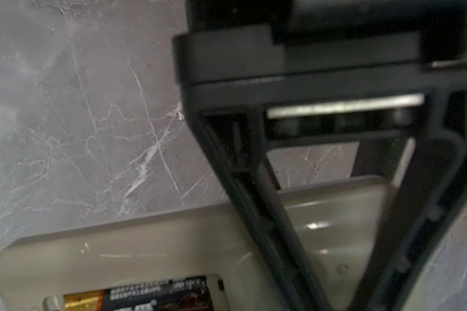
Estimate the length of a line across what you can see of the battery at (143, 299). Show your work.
Actual span ~ 4.5 cm
Edge pixels: (63, 307), (208, 294)
Apparent span = sqrt((208 - 63)**2 + (307 - 294)**2) = 146 px
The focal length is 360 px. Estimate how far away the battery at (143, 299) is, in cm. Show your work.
Depth = focal length * actual span / apparent span = 360 * 4.5 / 146 = 11.1 cm
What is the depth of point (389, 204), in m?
0.10
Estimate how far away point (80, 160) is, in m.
0.29
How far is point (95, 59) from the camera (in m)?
0.31
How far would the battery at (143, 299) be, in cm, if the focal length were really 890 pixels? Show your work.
Depth = focal length * actual span / apparent span = 890 * 4.5 / 146 = 27.4 cm
